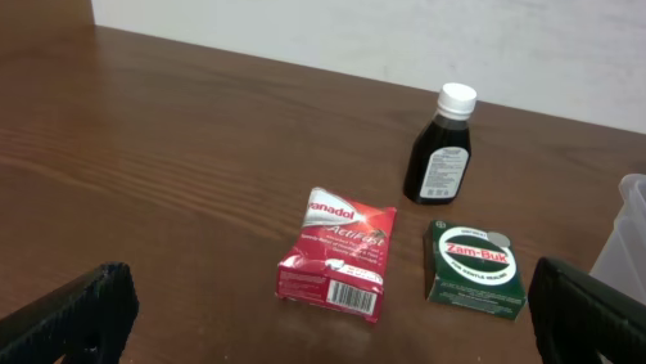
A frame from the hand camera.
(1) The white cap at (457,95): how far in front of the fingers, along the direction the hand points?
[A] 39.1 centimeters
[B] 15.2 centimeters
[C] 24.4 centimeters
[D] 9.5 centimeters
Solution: [C] 24.4 centimeters
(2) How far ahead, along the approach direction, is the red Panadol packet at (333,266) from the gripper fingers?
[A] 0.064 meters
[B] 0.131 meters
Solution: [B] 0.131 meters
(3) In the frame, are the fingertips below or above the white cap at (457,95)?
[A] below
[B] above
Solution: [A] below
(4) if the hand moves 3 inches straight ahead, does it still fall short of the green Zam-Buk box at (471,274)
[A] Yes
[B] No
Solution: [A] Yes
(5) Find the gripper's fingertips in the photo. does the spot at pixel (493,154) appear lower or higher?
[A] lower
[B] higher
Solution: [B] higher
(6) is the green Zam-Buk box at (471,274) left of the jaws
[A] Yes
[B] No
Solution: [B] No
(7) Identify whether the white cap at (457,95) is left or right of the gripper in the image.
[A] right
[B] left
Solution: [A] right
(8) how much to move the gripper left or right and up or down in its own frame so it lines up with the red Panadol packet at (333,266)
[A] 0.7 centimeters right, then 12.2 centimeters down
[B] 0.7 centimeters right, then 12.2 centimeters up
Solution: [A] 0.7 centimeters right, then 12.2 centimeters down
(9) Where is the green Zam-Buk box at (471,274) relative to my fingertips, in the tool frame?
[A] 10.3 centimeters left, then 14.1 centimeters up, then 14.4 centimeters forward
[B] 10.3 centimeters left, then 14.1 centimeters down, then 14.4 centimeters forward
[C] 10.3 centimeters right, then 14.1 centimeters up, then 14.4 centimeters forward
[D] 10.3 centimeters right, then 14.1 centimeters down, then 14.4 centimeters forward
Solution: [D] 10.3 centimeters right, then 14.1 centimeters down, then 14.4 centimeters forward
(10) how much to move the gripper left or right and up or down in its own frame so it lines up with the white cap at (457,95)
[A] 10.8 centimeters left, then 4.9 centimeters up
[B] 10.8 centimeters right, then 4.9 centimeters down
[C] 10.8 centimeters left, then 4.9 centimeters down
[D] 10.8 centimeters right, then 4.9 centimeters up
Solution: [B] 10.8 centimeters right, then 4.9 centimeters down
